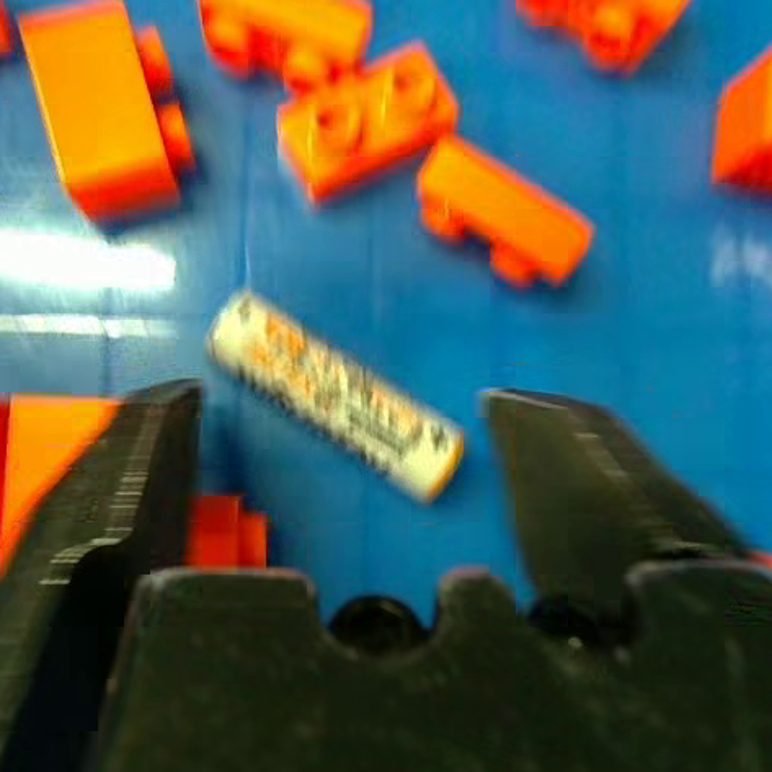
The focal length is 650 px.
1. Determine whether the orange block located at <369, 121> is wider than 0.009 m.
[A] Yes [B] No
A
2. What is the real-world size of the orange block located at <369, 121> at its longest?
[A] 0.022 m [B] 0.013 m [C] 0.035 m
C
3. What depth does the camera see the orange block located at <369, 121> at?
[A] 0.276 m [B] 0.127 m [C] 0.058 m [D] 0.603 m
B
